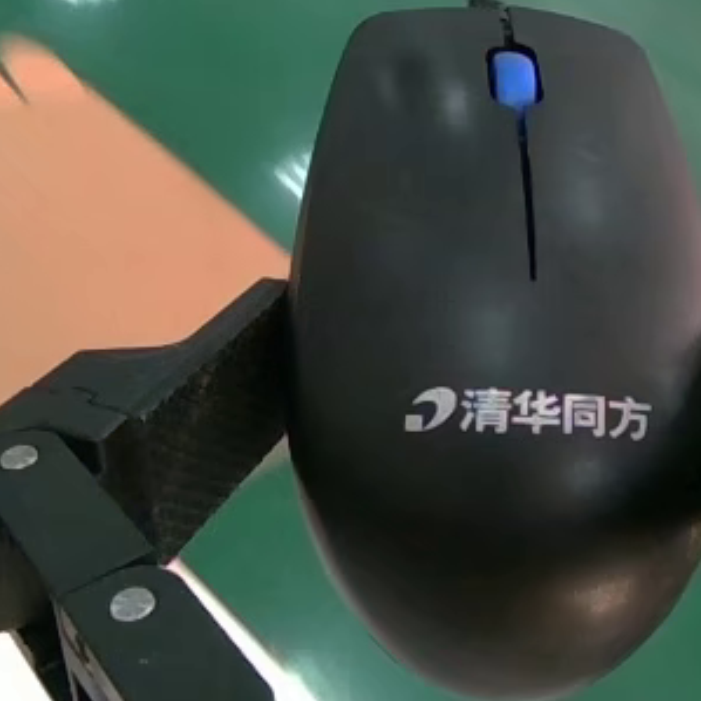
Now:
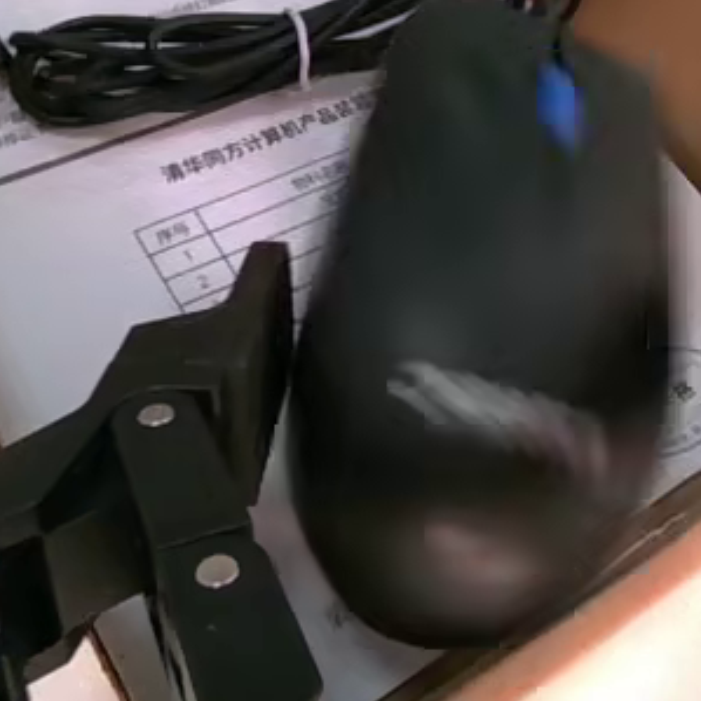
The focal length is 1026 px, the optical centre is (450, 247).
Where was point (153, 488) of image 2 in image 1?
on the gripper
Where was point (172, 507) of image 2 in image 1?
on the gripper
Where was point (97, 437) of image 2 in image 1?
on the gripper
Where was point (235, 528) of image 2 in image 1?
on the gripper
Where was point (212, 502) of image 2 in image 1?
on the gripper
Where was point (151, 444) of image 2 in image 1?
on the gripper
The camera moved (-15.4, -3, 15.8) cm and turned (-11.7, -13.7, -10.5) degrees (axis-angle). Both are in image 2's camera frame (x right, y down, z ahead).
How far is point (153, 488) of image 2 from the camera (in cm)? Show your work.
Same point in image 1: it moves with the camera, so can't triangulate
Estimated depth ≈ 10.0 cm
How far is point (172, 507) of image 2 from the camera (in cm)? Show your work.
Same point in image 1: it moves with the camera, so can't triangulate
Estimated depth ≈ 9.8 cm
